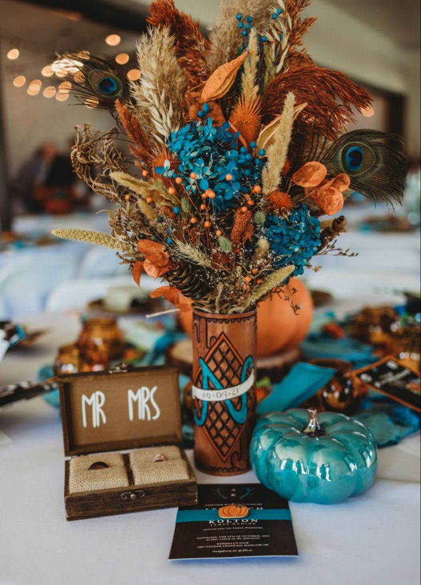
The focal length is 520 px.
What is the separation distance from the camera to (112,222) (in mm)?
791

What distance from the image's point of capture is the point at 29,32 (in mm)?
6930

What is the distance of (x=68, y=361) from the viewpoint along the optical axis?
121cm

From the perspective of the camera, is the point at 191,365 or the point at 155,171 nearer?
the point at 155,171

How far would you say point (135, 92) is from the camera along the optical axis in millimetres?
783

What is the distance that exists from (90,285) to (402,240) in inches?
107

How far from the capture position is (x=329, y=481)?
771 mm

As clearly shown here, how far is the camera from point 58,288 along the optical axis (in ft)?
7.59

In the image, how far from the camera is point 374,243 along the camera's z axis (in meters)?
4.12

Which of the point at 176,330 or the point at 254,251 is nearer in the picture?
the point at 254,251

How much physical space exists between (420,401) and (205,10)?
1.06 m

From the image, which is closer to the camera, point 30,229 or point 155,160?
point 155,160

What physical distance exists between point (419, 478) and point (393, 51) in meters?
9.16

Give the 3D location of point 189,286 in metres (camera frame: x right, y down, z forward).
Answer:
(-0.03, -0.01, 0.80)

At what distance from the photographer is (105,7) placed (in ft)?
14.3

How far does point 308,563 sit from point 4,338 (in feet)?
2.56

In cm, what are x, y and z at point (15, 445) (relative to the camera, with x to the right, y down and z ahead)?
(-38, 29, 101)

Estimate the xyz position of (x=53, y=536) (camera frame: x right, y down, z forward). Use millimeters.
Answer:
(-223, 347, 742)

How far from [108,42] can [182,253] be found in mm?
525

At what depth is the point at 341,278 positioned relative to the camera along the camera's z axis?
242 centimetres

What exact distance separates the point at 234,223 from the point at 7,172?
466cm

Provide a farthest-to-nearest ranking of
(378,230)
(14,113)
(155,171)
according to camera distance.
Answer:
1. (14,113)
2. (378,230)
3. (155,171)

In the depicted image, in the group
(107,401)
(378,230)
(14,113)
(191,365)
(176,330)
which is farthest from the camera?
(14,113)
